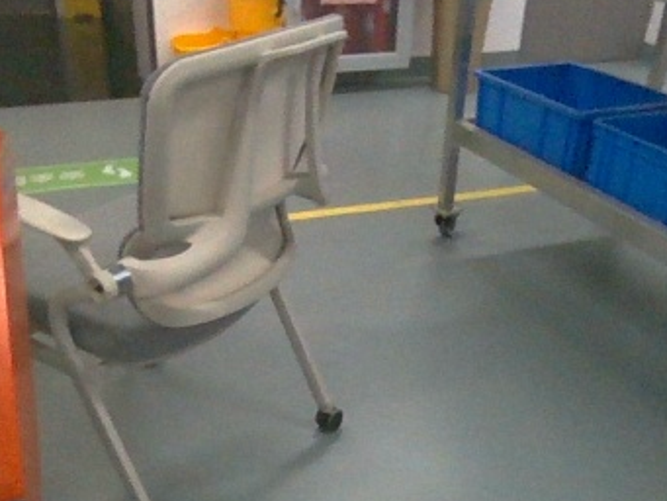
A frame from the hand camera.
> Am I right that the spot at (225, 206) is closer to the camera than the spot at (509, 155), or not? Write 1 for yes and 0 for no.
1
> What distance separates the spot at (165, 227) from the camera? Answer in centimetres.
approximately 111.7 centimetres
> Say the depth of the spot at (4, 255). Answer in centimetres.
approximately 83.0 centimetres
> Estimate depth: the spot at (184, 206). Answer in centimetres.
approximately 112.1 centimetres
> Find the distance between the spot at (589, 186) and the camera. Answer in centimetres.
approximately 197.3 centimetres
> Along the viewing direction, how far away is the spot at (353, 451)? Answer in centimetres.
approximately 163.9 centimetres
